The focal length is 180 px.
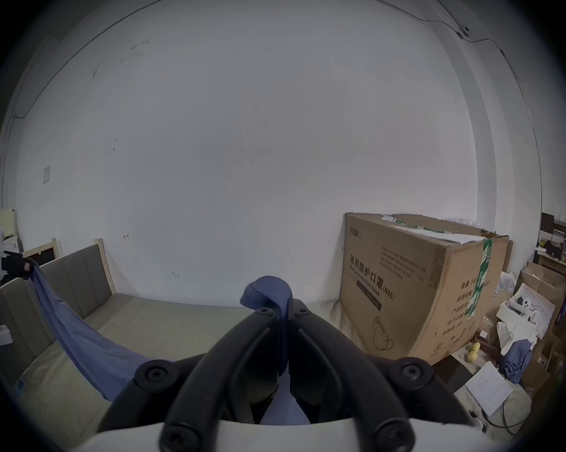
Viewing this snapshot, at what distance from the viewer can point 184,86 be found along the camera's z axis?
69.8 cm

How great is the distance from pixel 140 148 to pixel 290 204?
91.2 centimetres

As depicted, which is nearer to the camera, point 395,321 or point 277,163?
point 395,321

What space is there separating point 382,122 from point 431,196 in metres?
0.572

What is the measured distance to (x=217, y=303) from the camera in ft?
3.026

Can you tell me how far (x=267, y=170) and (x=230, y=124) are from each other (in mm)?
304

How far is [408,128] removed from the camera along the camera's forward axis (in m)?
0.812

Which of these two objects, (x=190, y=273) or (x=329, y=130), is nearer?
(x=329, y=130)

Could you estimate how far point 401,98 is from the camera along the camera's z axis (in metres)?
0.774

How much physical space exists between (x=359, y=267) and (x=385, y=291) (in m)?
0.217

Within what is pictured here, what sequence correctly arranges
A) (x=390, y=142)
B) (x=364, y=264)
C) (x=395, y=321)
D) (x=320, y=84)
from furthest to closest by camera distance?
(x=390, y=142)
(x=320, y=84)
(x=364, y=264)
(x=395, y=321)

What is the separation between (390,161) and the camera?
33.39 inches

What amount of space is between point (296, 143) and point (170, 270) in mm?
968

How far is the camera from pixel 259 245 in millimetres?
885

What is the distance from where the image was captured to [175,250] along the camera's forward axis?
0.855m

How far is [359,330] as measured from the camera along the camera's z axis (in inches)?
26.06

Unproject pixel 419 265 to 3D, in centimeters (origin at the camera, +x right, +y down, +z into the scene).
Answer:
(35.2, 10.2, 37.0)

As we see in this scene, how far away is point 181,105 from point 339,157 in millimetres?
894

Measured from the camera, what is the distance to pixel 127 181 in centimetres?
76.3

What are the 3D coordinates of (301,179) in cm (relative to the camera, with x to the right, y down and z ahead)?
(9.0, -22.5, 84.3)

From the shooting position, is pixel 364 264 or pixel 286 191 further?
pixel 286 191

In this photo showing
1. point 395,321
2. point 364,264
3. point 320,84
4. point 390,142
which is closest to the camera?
point 395,321

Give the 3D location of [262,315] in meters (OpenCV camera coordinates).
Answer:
(-0.011, 0.047, 0.087)
